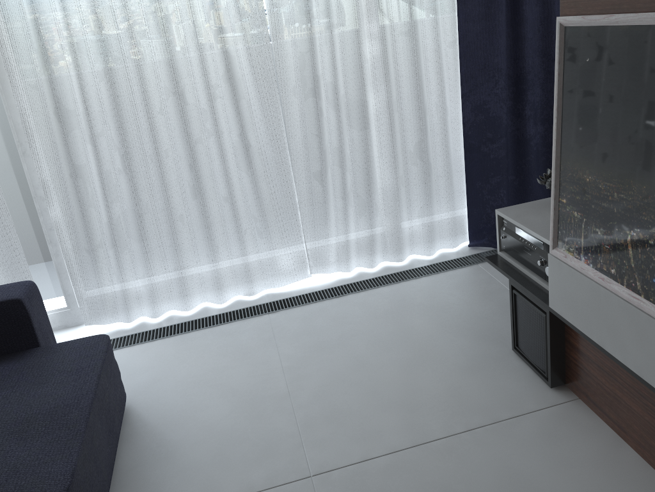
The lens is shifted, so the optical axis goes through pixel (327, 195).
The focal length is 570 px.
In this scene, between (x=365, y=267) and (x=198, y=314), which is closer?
(x=198, y=314)

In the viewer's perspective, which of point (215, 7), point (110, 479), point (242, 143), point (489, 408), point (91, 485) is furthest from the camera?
point (242, 143)

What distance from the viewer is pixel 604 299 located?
5.01 ft

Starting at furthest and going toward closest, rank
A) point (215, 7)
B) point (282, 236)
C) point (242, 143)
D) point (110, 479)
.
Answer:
point (282, 236), point (242, 143), point (215, 7), point (110, 479)

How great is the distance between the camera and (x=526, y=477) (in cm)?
158

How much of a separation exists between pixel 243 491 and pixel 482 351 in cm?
101

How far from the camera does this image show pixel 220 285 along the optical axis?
110 inches

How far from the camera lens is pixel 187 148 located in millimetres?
2567

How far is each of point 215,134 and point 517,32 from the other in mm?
1563

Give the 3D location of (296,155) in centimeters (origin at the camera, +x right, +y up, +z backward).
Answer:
(-15, 19, -273)

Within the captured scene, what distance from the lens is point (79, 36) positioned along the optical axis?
2396mm

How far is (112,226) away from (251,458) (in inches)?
51.1

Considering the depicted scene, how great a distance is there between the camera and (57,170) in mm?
2527

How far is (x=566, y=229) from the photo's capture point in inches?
65.6

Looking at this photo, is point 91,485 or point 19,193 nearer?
point 91,485

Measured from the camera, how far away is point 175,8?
246 centimetres

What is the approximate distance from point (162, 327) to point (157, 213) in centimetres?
54

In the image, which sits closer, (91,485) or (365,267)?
(91,485)

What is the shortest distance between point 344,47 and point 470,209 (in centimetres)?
109

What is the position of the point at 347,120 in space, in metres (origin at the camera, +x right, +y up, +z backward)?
(0.10, 0.37, -2.77)

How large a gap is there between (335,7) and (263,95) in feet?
1.73

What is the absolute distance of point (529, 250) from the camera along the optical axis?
1.99m

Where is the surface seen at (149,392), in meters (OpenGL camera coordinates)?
(-0.70, -0.77, -2.21)
